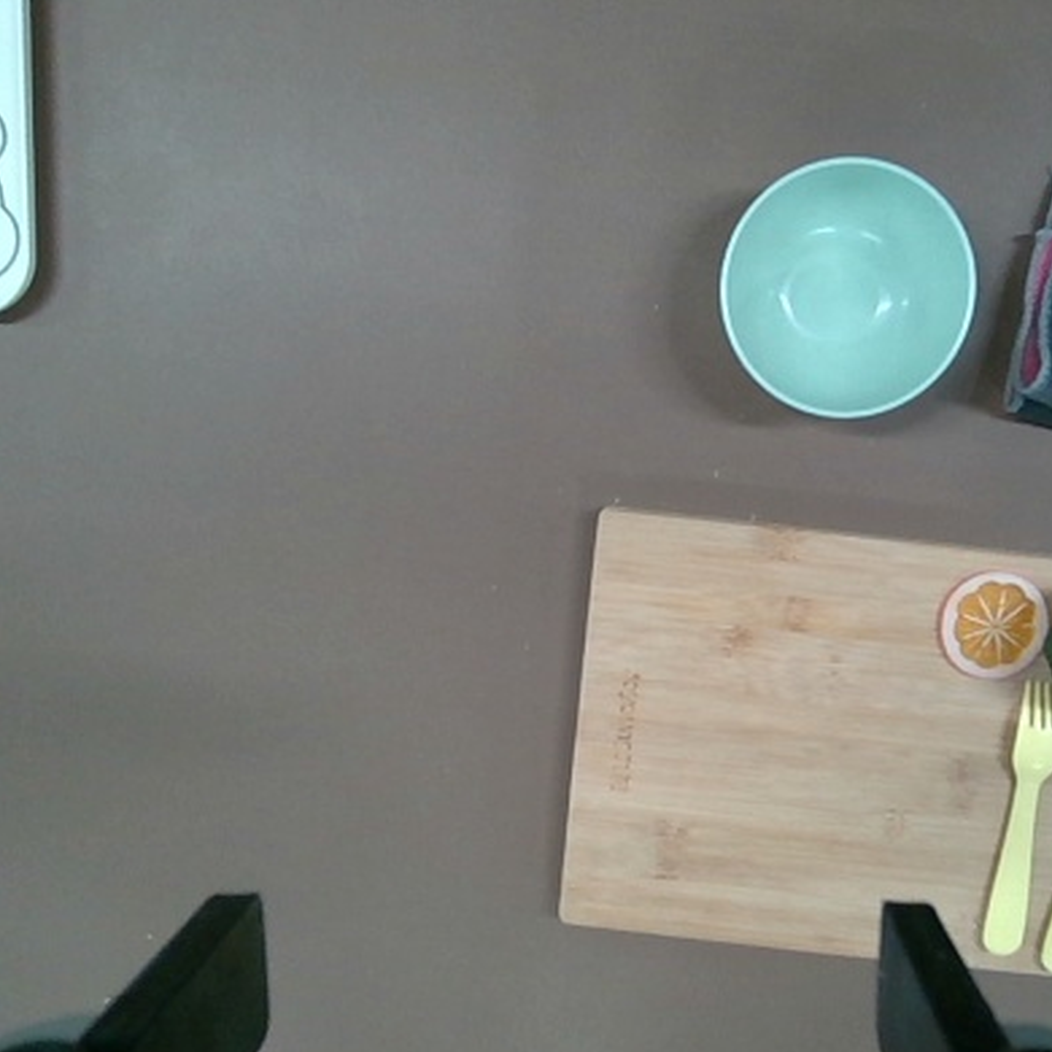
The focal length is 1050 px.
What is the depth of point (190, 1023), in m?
0.125
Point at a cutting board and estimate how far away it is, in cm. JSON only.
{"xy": [791, 770], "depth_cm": 57.1}
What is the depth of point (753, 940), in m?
0.590
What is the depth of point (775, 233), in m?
0.509
